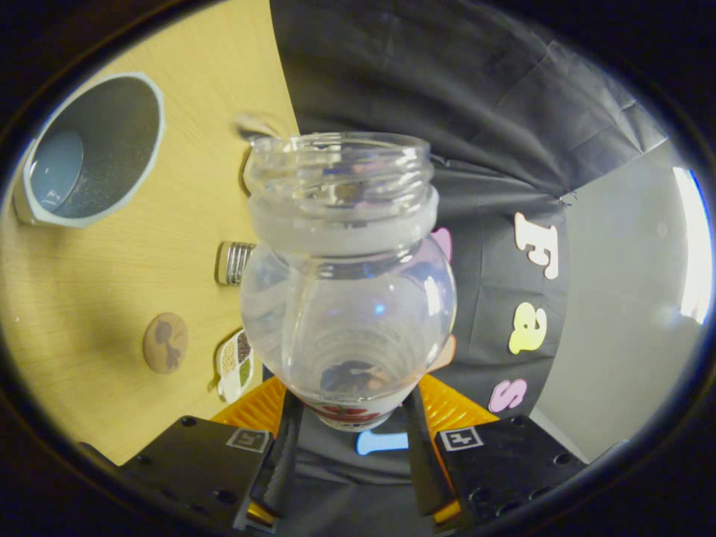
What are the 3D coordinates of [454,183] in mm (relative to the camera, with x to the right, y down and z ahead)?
(404, -412, 917)

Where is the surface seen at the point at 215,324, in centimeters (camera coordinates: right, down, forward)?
(-24.5, 10.8, 35.7)

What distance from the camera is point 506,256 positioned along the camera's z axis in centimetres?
90.1

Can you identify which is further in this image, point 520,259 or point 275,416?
point 520,259

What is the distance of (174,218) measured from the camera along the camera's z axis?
0.761 feet

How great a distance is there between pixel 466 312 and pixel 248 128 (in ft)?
2.981

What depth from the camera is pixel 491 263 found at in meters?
0.882

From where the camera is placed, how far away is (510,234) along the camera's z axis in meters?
0.928

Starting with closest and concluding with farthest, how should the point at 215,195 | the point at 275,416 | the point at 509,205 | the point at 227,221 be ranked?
1. the point at 275,416
2. the point at 215,195
3. the point at 227,221
4. the point at 509,205

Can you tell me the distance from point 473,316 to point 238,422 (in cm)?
91.1

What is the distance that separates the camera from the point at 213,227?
33.2 cm

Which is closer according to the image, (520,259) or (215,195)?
(215,195)

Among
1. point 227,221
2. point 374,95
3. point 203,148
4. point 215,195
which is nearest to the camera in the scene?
point 203,148

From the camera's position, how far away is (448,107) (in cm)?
64.3

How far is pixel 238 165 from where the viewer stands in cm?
36.2

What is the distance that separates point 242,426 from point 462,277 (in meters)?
0.893

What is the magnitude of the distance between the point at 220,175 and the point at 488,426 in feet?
1.428

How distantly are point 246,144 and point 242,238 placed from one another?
0.213 metres

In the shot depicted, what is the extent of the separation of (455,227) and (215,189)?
0.819m

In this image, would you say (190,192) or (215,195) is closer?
(190,192)

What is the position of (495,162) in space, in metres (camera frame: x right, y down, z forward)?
(0.630, -0.570, 0.898)

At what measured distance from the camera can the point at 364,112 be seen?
2.308 ft

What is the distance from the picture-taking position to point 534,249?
0.944 m
